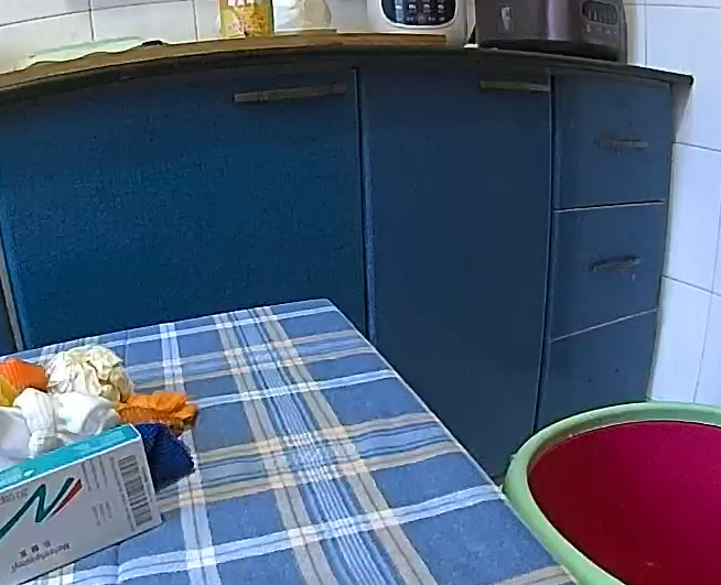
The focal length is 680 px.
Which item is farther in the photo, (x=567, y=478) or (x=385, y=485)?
(x=567, y=478)

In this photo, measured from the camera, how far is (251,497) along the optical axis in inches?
12.65

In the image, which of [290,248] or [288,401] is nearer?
[288,401]

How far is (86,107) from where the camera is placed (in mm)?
681

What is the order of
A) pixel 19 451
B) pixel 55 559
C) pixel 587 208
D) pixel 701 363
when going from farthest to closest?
pixel 701 363, pixel 587 208, pixel 19 451, pixel 55 559

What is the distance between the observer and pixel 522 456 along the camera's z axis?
0.376 meters

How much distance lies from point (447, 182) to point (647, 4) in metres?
0.734

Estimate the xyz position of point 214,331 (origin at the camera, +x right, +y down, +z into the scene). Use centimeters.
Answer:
(-12.1, 3.0, 55.5)

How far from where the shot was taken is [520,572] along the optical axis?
26.2cm

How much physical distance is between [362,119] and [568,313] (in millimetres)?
566

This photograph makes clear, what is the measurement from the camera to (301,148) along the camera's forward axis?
0.841 m

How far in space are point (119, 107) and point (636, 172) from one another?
95.8cm

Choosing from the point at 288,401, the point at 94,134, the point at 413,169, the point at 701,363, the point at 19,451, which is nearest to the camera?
the point at 19,451

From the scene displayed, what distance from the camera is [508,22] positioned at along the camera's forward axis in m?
1.300

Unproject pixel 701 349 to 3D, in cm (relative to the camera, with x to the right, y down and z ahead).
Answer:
(74.0, 8.9, 133.8)

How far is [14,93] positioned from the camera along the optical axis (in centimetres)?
62.9

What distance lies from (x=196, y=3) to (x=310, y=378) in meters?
1.027

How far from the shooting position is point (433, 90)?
3.051 feet

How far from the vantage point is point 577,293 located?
3.992 ft

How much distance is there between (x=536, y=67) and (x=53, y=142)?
72.7cm

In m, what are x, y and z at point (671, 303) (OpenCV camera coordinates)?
(0.681, -0.005, 1.383)

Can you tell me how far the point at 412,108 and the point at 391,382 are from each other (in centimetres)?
57.1

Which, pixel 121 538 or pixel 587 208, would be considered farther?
pixel 587 208
